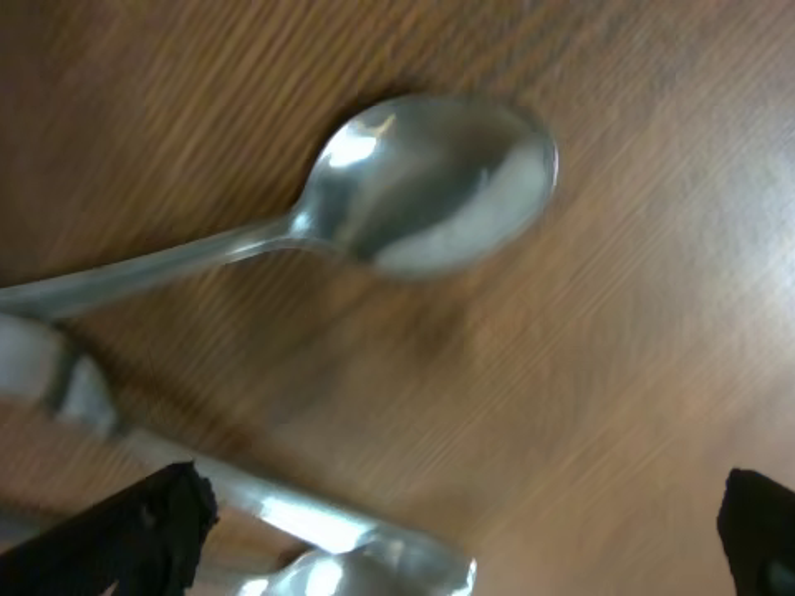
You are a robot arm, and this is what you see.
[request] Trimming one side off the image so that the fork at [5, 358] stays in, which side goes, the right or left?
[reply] right
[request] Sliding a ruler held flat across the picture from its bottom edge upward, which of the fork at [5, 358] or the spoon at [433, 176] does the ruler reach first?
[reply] the fork
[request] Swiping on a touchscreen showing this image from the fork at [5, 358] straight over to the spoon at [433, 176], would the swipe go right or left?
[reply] right
